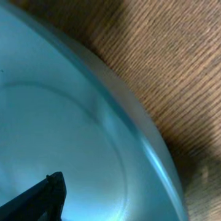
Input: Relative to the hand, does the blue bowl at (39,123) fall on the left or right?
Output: left
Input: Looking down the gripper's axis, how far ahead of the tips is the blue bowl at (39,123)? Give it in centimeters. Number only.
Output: 3.5
